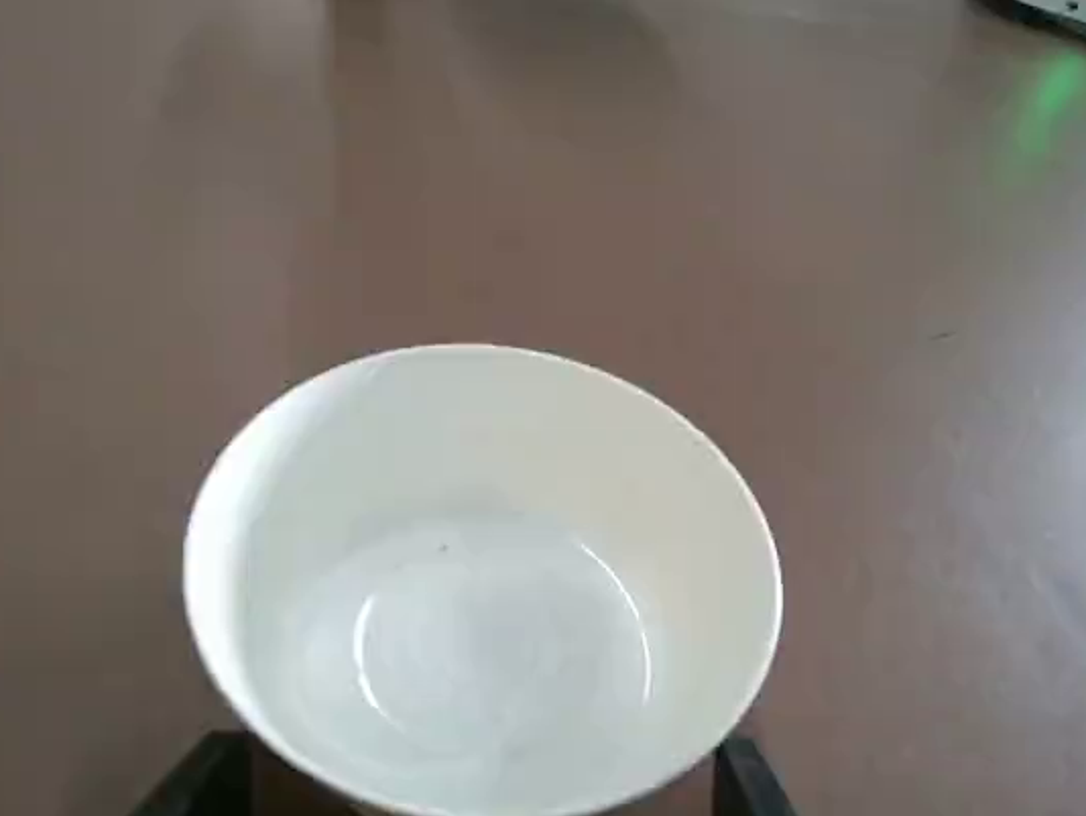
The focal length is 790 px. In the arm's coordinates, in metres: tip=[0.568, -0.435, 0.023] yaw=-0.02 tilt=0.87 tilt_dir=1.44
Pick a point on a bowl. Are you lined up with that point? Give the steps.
Bowl: at (480, 603)
Where the gripper would land, going straight down: (480, 782)
Gap right in the picture ≈ -0.002 m
Gap up in the picture ≈ 0.045 m
Picture right, in the arm's axes = (cos(yaw), sin(yaw)) = (cos(-0.02), sin(-0.02)) = (1.000, -0.020)
Picture up, in the arm's axes = (-sin(yaw), cos(yaw)) = (0.020, 1.000)
Move = gap right * picture right + gap up * picture up = -0.002 * (1.000, -0.020) + 0.045 * (0.020, 1.000) = (-0.001, 0.045) m
Goal = tip + move = (0.568, -0.435) + (-0.001, 0.045) = (0.567, -0.390) m
Length of the move = sqrt((-0.001)^2 + 0.045^2) = 0.045 m
Lined up (within 0.02 m)? 0.045 >= 0.02, so no
